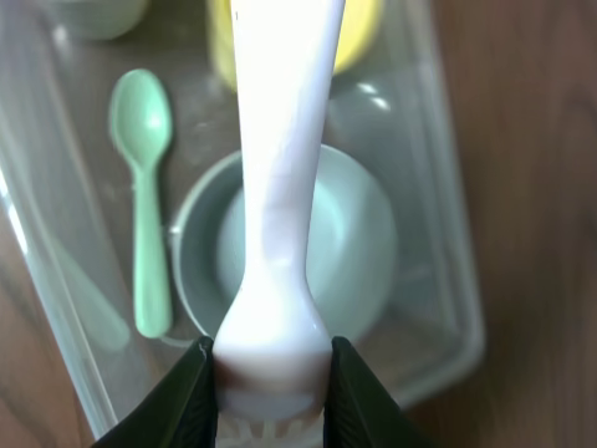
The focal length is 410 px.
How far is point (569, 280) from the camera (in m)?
0.34
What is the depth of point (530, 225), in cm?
32.3
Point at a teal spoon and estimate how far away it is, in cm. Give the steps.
Position in the image: (139, 118)
Opposite edges: (135, 70), (162, 335)
Apparent span = sqrt((162 - 135)^2 + (335 - 70)^2) = 266 px
Physical span ≈ 16.3 cm
Distance from the camera = focal length * physical span / apparent span = 410 * 16.3 / 266 = 25.1 cm
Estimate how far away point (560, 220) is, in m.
0.33
